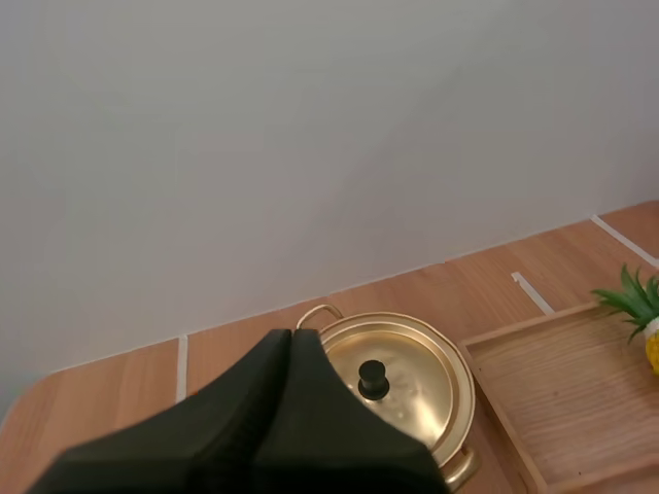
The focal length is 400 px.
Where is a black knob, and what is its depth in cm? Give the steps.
Pixel: (374, 385)
Edge pixels: (373, 360), (373, 399)
Span in the image = 399 − 360 = 39 px
Physical span ≈ 3.4 cm
Distance from the camera = focal length × physical span / span in the image = 400 × 3.4 / 39 = 34.9 cm
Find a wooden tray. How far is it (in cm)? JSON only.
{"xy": [568, 391], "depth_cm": 39.3}
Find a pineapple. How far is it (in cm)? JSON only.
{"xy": [634, 301], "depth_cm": 39.8}
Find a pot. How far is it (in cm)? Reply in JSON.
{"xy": [399, 365], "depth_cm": 37.5}
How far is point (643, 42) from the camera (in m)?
0.44
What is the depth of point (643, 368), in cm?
39.8
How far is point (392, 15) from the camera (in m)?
0.36
